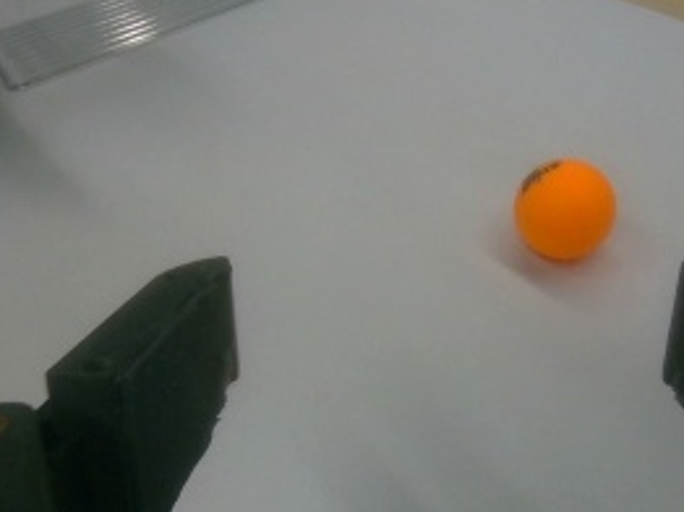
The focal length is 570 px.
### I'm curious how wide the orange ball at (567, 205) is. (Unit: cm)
Just about 3.8 cm.

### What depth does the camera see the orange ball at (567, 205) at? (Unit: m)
Approximately 0.218 m.

